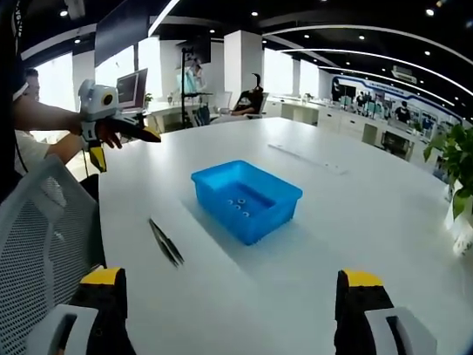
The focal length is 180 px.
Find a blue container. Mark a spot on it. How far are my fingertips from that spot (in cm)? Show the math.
Where the fingertips would meet: pixel (239, 273), depth ≈ 12.5 cm
Blue container: pixel (252, 202), depth ≈ 34.2 cm
Forward = object depth − fingertip depth = 34.2 − 12.5 = 21.7 cm
Right of the fingertips ≈ 3.0 cm
Down from the fingertips ≈ -3.6 cm
Total distance = √(forward² + right² + down²) = √(21.7² + 3.0² + (-3.6)²) = 22.2 cm
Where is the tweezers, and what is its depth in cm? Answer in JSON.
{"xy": [166, 245], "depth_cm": 25.1}
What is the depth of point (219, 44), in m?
3.620
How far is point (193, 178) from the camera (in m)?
0.323
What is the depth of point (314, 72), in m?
4.876
